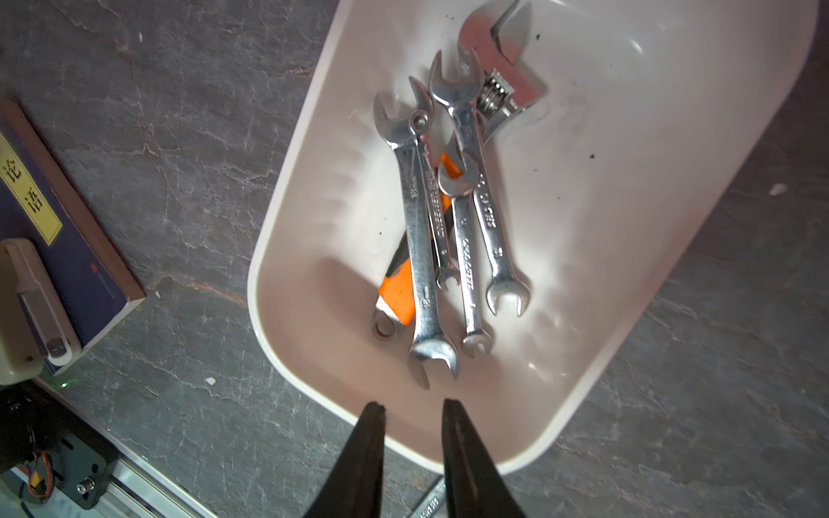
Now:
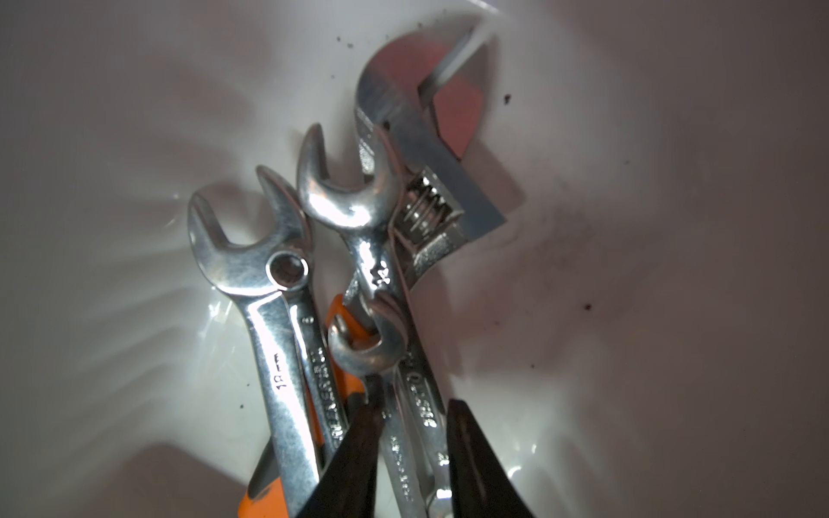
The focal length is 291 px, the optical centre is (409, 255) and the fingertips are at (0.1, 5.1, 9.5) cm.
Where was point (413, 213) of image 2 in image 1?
[485, 99]
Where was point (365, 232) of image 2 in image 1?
[460, 107]
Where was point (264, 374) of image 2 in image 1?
[404, 189]
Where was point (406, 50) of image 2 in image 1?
[483, 14]
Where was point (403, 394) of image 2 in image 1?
[477, 207]
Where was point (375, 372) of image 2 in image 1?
[461, 193]
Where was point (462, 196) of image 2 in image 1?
[513, 83]
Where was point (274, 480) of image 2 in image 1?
[404, 261]
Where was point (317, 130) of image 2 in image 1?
[439, 53]
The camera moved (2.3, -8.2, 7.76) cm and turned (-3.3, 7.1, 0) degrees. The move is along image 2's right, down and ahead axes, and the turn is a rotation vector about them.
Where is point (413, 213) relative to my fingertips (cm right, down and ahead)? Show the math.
In image 1: (485, 99)
Lens distortion: small, but non-square pixels can throw off triangulation
Estimated depth ~ 8.7 cm
Right of the camera = (x - centre x) * depth / focal length = (413 - 409) * 8.7 / 291 = 0.1 cm
Down from the camera = (y - centre y) * depth / focal length = (213 - 255) * 8.7 / 291 = -1.3 cm
Offset = (right, down, depth) - fingertips = (0.1, -1.3, 8.7) - (0.1, 5.1, 9.5) = (0.0, -6.4, -0.8) cm
Between the fingers? no
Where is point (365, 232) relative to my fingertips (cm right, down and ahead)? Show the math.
In image 1: (460, 107)
Lens distortion: small, but non-square pixels can throw off triangulation
Estimated depth ~ 7.9 cm
Right of the camera = (x - centre x) * depth / focal length = (365 - 409) * 7.9 / 291 = -1.2 cm
Down from the camera = (y - centre y) * depth / focal length = (232 - 255) * 7.9 / 291 = -0.6 cm
Offset = (right, down, depth) - fingertips = (-1.2, -0.6, 7.9) - (0.1, 5.1, 9.5) = (-1.3, -5.7, -1.6) cm
Between the fingers? no
